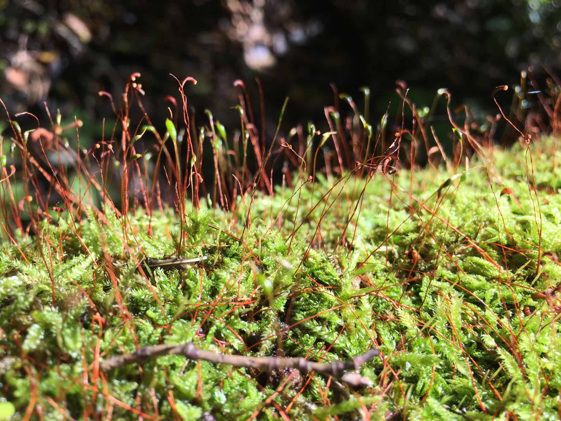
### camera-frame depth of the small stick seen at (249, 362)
2.9 in.

